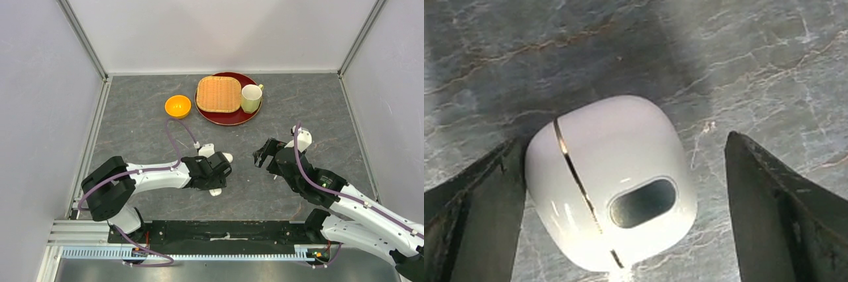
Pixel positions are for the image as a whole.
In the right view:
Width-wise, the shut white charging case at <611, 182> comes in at 0.042 metres.
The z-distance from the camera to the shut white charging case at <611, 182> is 0.129 metres.
